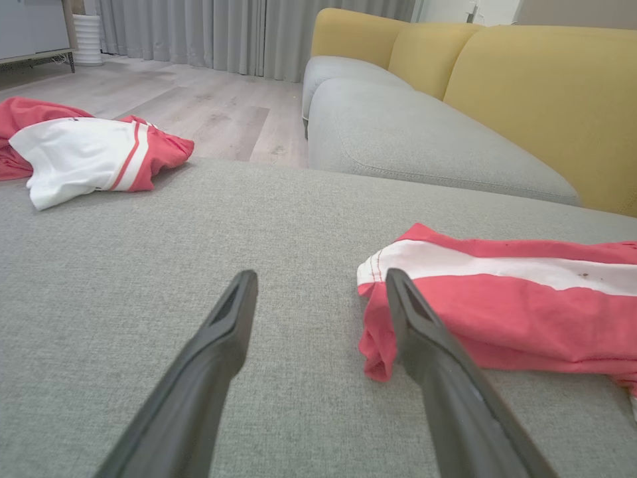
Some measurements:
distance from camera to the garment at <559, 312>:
20 centimetres
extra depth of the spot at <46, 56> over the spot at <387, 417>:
192 centimetres
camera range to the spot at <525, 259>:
24 centimetres
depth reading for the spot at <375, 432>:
16 centimetres
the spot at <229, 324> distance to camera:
8 centimetres
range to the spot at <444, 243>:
24 centimetres
